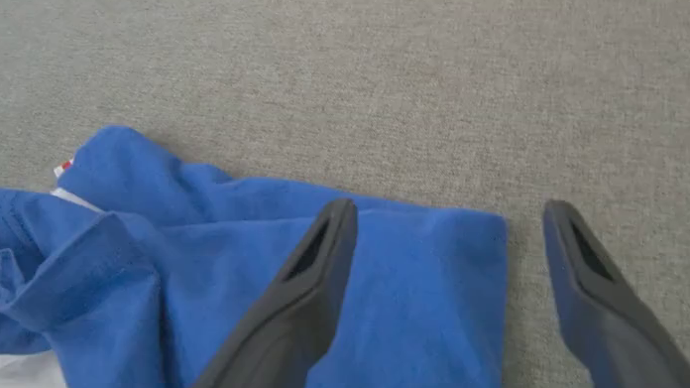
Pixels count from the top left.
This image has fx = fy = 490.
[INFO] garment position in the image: (x=215, y=311)
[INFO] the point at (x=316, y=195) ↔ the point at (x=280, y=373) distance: 149 mm.
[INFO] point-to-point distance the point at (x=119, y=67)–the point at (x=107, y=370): 213 mm.
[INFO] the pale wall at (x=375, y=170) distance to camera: Not in this picture.
